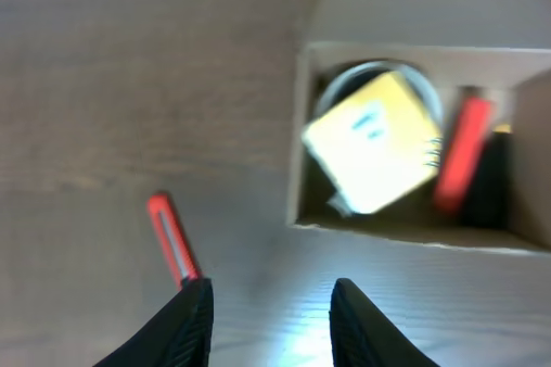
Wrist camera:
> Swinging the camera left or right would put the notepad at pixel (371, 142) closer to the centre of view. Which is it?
right
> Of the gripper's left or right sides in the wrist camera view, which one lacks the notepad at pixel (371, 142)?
left
